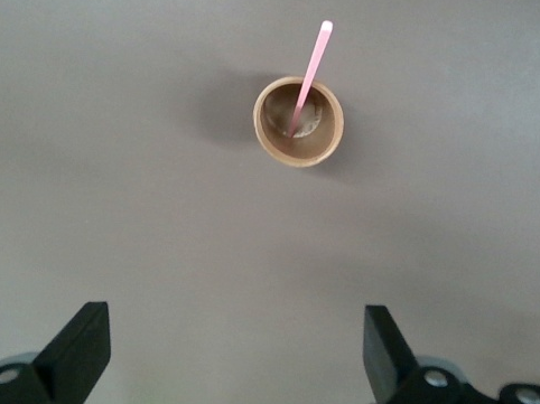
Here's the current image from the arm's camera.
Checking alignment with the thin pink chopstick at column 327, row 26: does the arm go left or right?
Right, judging by the image.

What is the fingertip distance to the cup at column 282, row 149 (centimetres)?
approx 27.9 centimetres

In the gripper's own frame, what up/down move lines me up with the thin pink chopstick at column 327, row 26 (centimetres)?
Go 13.2 centimetres up.

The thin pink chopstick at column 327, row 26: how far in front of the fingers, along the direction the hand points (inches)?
Roughly 5.6 inches ahead of the tips.

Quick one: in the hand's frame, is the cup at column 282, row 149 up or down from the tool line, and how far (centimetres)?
It's 3.6 centimetres up in the gripper's frame.

